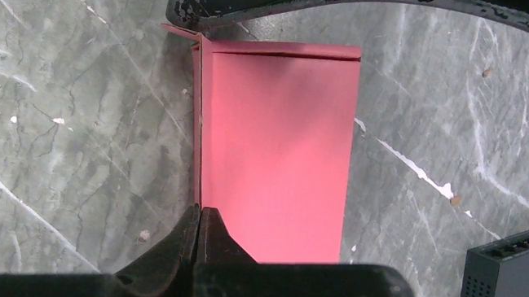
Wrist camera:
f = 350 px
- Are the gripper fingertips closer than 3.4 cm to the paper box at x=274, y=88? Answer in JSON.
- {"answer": false}
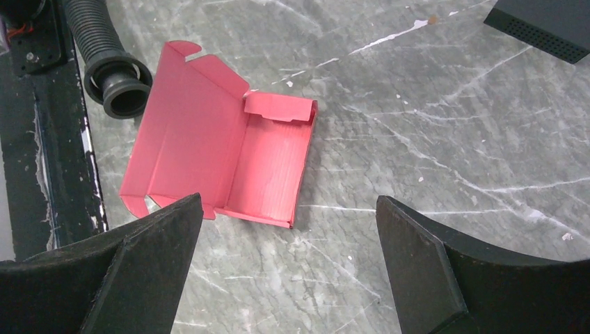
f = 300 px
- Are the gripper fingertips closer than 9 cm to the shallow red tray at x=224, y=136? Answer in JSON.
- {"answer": false}
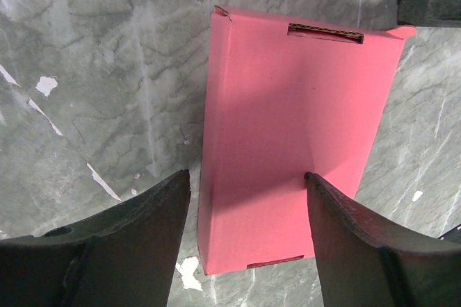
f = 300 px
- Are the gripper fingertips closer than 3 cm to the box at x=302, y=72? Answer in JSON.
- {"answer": false}
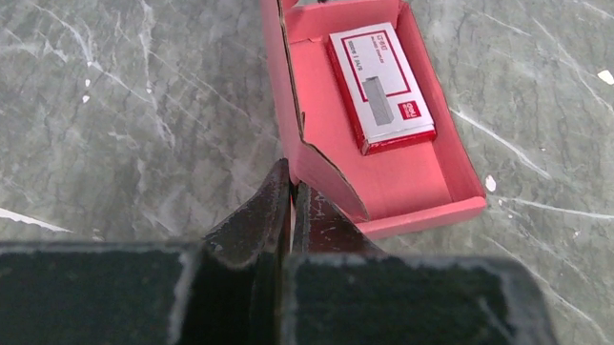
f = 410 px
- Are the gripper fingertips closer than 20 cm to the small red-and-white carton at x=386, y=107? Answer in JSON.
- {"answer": true}
